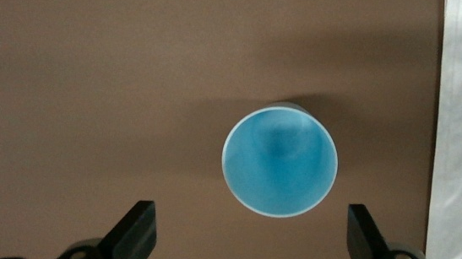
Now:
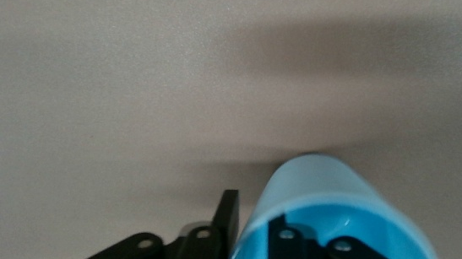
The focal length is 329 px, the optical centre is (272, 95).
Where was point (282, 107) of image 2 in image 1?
[261, 68]
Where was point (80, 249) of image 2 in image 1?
[130, 167]
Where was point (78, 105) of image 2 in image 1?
[129, 69]
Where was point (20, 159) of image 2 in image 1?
[90, 107]
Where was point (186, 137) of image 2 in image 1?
[199, 89]
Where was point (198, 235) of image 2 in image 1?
on the gripper
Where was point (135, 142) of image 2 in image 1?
[166, 93]
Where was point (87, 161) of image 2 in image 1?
[134, 107]
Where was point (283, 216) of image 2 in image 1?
on the gripper
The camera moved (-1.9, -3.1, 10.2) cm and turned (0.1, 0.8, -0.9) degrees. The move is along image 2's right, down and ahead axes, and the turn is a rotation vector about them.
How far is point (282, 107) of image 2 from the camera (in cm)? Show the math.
In image 1: (261, 68)
Lens distortion: small
Without the rotation = (261, 68) rotated by (-0.1, -0.8, 0.9) degrees = (257, 68)
Disparity in y = 68 - 107 = -39 px
Pixels from centre = 68 - 95 = -27 px
Depth = (focal length * move down - pixels from centre * move ahead) / disparity = (329 * (-3.1) - (-27) * 10.2) / (-39) = (-1019.9 - (-275.4)) / (-39) = -744.5 / (-39) = 19.1 cm
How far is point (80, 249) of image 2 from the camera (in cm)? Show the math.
In image 1: (130, 167)
Lens distortion: small
Without the rotation = (130, 167) rotated by (-0.1, -0.8, 0.9) degrees = (123, 166)
Disparity in y = 166 - 249 = -83 px
Pixels from centre = 166 - 95 = 71 px
Depth = (focal length * move down - pixels from centre * move ahead) / disparity = (329 * (-3.1) - 71 * 10.2) / (-83) = (-1019.9 - 724.2) / (-83) = -1744.1 / (-83) = 21.0 cm
